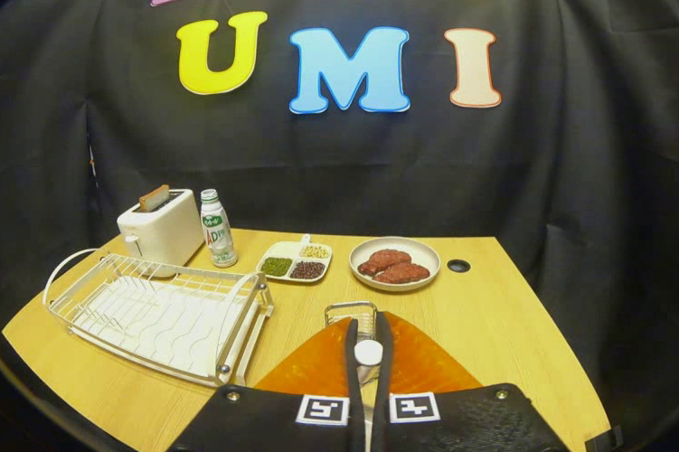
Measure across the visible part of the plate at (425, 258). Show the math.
Actual size ≈ 20.4 cm
Edges: (349, 263), (440, 263)
Apparent size = 440 − 349 = 91 px
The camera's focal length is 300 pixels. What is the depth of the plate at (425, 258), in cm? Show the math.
Depth = focal length × actual size ÷ apparent size = 300 × 20.4 ÷ 91 = 67.3 cm
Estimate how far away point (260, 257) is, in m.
0.670
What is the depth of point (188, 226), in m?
0.620
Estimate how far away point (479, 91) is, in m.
0.802
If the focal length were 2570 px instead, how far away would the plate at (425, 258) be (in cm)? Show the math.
Depth = focal length × actual size ÷ apparent size = 2570 × 20.4 ÷ 91 = 576.1 cm
